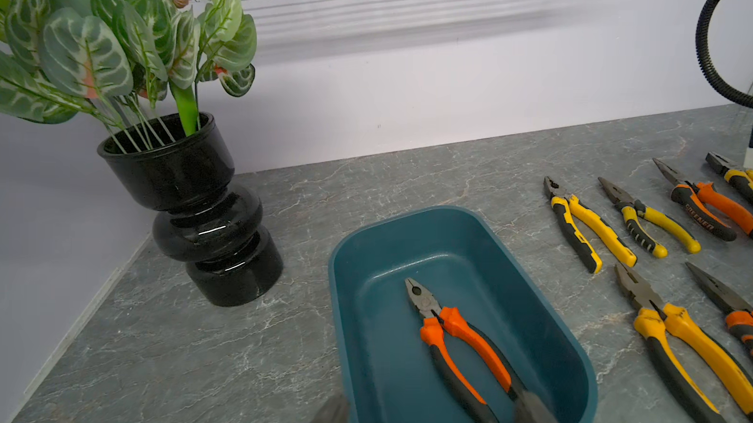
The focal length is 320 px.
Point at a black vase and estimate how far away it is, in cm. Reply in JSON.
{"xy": [177, 178], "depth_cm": 28.7}
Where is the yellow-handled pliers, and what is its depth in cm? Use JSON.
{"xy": [568, 208], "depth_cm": 43.0}
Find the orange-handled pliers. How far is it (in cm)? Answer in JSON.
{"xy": [441, 319], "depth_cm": 31.3}
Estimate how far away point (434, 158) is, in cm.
58.9
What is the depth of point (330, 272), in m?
0.306
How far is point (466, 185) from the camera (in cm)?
51.4
